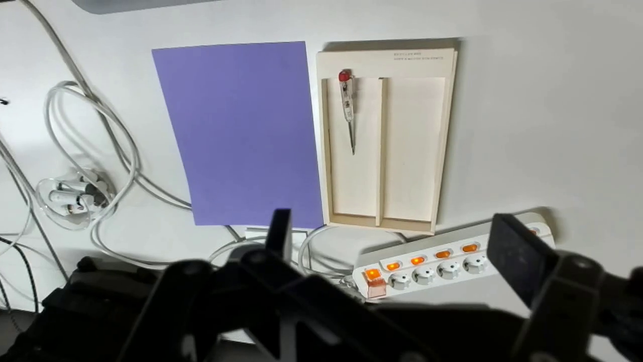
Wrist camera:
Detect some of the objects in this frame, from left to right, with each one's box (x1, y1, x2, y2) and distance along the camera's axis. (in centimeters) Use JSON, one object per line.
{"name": "white cable", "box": [0, 137, 69, 281], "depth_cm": 77.3}
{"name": "purple paper sheet", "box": [152, 42, 323, 228], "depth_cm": 61.0}
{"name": "wooden tray", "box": [317, 40, 457, 234], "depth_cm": 54.4}
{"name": "screwdriver", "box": [339, 69, 355, 155], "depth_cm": 51.8}
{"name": "white power strip", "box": [353, 212, 555, 299], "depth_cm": 60.7}

